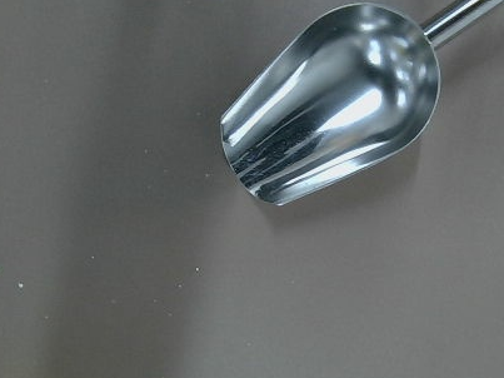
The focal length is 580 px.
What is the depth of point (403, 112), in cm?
37.1
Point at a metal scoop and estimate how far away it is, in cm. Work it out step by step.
Pixel: (347, 95)
Edge pixels: (343, 7), (435, 100)
Span in pixels = sqrt((435 - 343)**2 + (100 - 7)**2) = 131 px
Actual span ~ 8.2 cm
Depth = focal length * actual span / span in pixels = 580 * 8.2 / 131 = 36.3 cm
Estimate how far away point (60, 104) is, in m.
0.392
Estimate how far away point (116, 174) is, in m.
0.392
